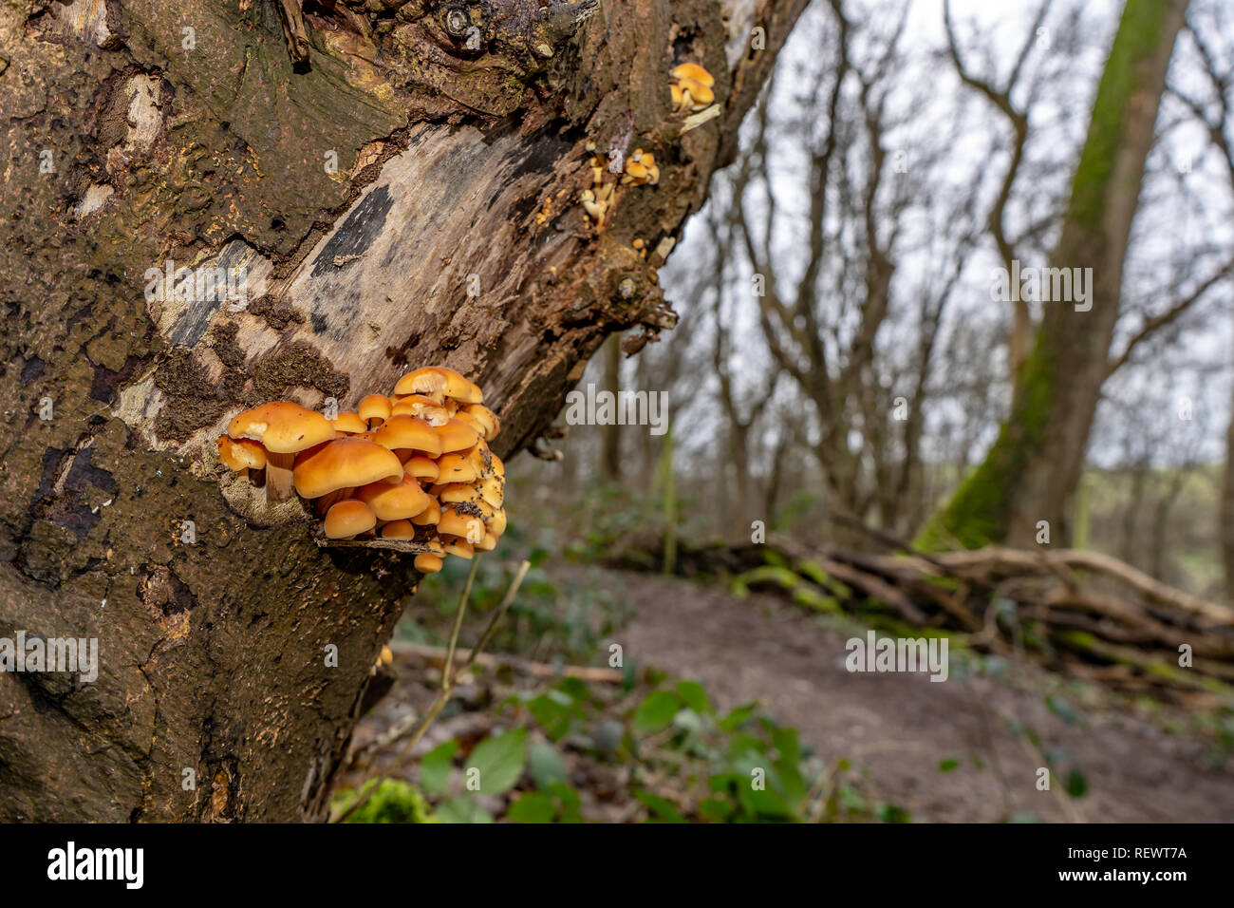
**Which object, the orange mushroom cluster @ 385,464 or the mushroom cap @ 345,466, has the longer longest side? Tell me briefly.**
The orange mushroom cluster is physically larger.

**Who is nearer to the camera, the twig @ 444,683 or the orange mushroom cluster @ 385,464? Tell me briefly.**
Pretty sure it's the orange mushroom cluster.

**From the camera, how far is the mushroom cap @ 345,466, in inches? A rough figure will do. Tell me briefly.**
11 inches from the camera.

**What's the 3D distance the orange mushroom cluster @ 385,464 to the twig @ 444,683, in inches? A rough figure will do. Tell me briefly.**
I'd say 7 inches.

